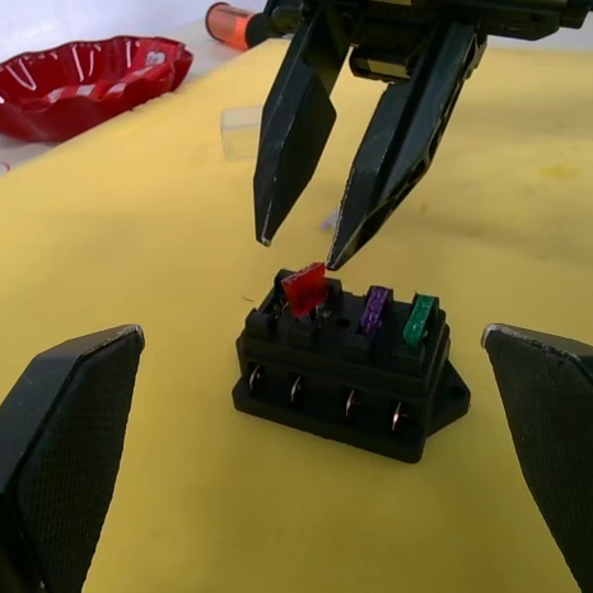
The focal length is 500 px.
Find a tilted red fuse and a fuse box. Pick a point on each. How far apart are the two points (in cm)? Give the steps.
Tilted red fuse: pixel (302, 288), depth ≈ 16.4 cm
Fuse box: pixel (348, 372), depth ≈ 15.2 cm
Difference in the image plane ≈ 2.9 cm
Depth difference = 16.4 - 15.2 = 1.2 cm
Distance = sqrt(difference in the image plane^2 + depth difference^2) = sqrt(2.9^2 + 1.2^2) = 3.1 cm
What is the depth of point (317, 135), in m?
0.172
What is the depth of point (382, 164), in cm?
13.8
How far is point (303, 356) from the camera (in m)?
0.158
